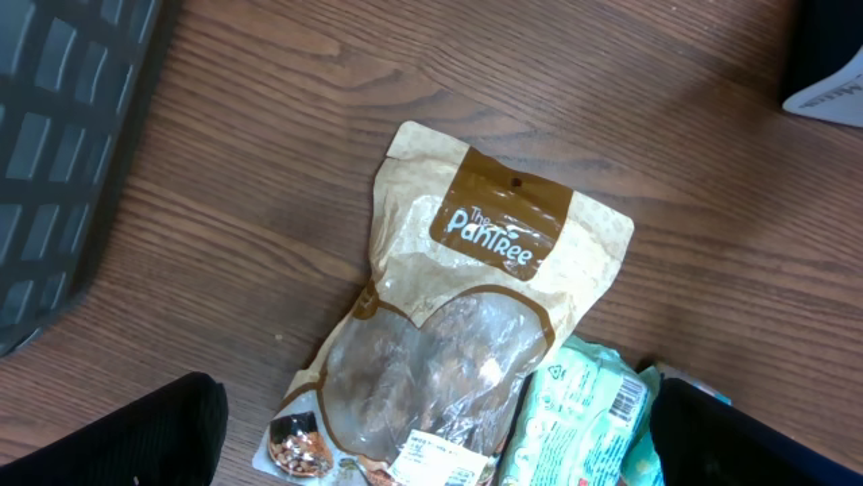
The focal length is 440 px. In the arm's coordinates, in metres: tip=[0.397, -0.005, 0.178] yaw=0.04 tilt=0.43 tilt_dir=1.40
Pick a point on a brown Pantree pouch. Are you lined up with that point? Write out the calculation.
Brown Pantree pouch: pixel (499, 249)
Spot straight below the gripper: (405, 295)
Offset right in the image ~ 0.054 m
Offset up in the image ~ 0.025 m
Image right, in the arm's axes = (cos(yaw), sin(yaw)) = (cos(0.04), sin(0.04)) = (0.999, 0.040)
Image up, in the arm's axes = (-sin(yaw), cos(yaw)) = (-0.040, 0.999)
Move = offset right * image right + offset up * image up = 0.054 * (0.999, 0.040) + 0.025 * (-0.040, 0.999) = (0.053, 0.027) m
New position = tip + move = (0.397, -0.005) + (0.053, 0.027) = (0.450, 0.022) m
Distance to move = sqrt(0.053**2 + 0.027**2) = 0.059 m
Lined up (within 0.02 m)? 0.059 >= 0.02, so no
